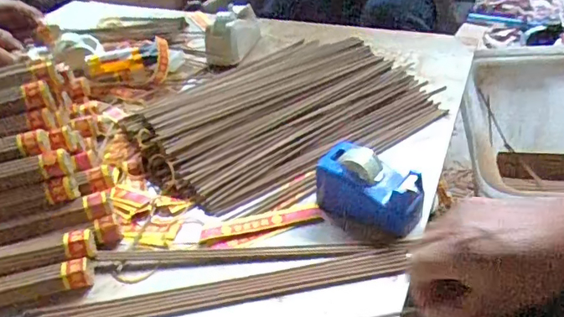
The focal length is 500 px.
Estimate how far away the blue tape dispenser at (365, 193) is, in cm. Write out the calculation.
Edge pixels: (316, 191), (424, 191)
Actual size ≈ 10.3 cm
Apparent size = 424 - 316 = 108 px
Depth = focal length * actual size / apparent size = 500 * 10.3 / 108 = 47.7 cm
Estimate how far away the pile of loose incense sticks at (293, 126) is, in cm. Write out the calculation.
Edge pixels: (154, 183), (412, 74)
Actual size ≈ 35.9 cm
Apparent size = sqrt((412 - 154)^2 + (183 - 74)^2) = 280 px
Depth = focal length * actual size / apparent size = 500 * 35.9 / 280 = 64.1 cm
